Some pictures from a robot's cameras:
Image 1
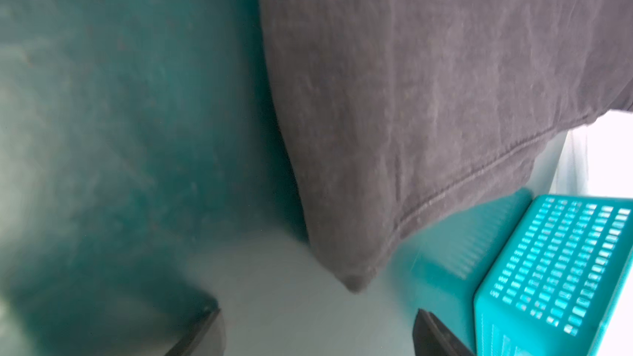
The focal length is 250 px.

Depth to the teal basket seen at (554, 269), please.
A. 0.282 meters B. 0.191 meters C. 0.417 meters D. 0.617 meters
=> A
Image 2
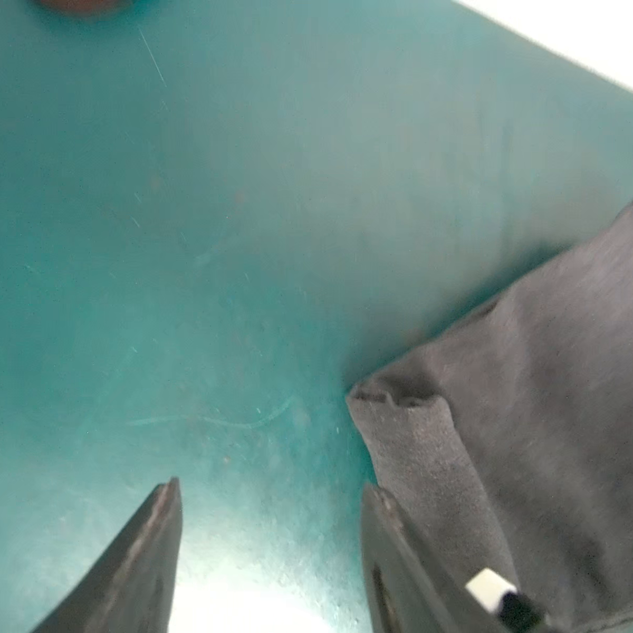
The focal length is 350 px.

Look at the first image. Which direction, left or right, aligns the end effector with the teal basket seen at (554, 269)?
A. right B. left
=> A
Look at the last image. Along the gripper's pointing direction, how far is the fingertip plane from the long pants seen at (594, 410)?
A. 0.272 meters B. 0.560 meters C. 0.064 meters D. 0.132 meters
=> D
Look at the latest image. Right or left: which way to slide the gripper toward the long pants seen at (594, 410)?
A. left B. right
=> B
